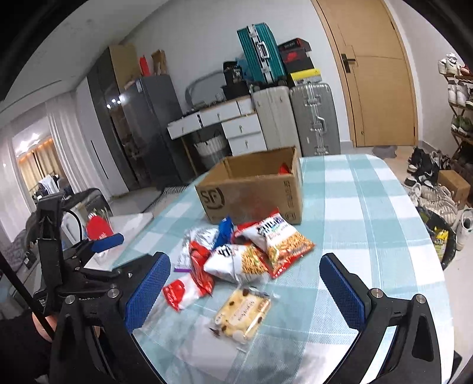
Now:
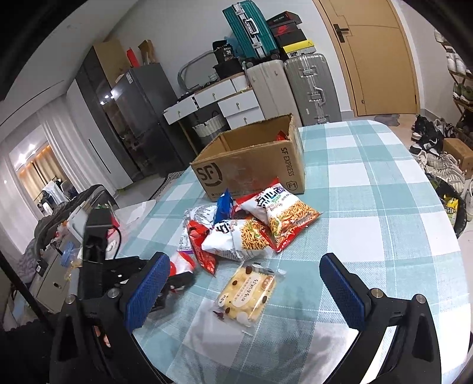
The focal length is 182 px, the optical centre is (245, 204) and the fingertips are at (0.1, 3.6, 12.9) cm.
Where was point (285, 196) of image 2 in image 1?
[283, 226]
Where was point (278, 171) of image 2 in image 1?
[278, 202]
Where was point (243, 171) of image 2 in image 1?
[246, 199]
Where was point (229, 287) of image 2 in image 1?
[226, 307]
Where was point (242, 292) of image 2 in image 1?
[239, 312]
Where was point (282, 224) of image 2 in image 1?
[279, 252]
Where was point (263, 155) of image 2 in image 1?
[266, 185]
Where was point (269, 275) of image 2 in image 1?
[265, 298]
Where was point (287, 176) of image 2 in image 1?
[286, 207]
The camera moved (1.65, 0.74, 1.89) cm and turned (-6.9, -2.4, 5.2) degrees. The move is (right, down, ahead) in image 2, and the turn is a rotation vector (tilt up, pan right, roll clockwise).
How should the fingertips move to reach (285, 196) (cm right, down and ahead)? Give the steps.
Match in image 1: (283, 226)
Lens distortion: small
Without the rotation = (283, 226) rotated by (6.9, 2.4, -5.2) degrees = (292, 200)
Shift in x = 292 - 285 = 7 px, too small to triangulate
Depth ≈ 27.9 cm
Right of the camera = (x - centre x) × depth / focal length = (285 - 245) × 27.9 / 182 = 6.1 cm
Down from the camera = (y - centre y) × depth / focal length = (196 - 204) × 27.9 / 182 = -1.2 cm
Offset = (right, down, depth) - fingertips = (6.1, -1.2, 27.9) - (0.1, 3.6, 12.9) = (6.0, -4.8, 15.0) cm
Between the fingers? no
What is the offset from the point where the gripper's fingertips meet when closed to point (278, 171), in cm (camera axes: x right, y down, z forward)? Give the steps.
Match in image 1: (278, 202)
Lens distortion: small
Without the rotation = (278, 202) rotated by (6.9, 2.4, -5.2) degrees = (285, 176)
Shift in x = 285 - 278 = 7 px, too small to triangulate
Depth ≈ 31.8 cm
Right of the camera = (x - centre x) × depth / focal length = (278 - 245) × 31.8 / 182 = 5.8 cm
Down from the camera = (y - centre y) × depth / focal length = (171 - 204) × 31.8 / 182 = -5.8 cm
Offset = (right, down, depth) - fingertips = (5.8, -5.8, 31.8) - (0.1, 3.6, 12.9) = (5.7, -9.4, 18.9) cm
Between the fingers? no
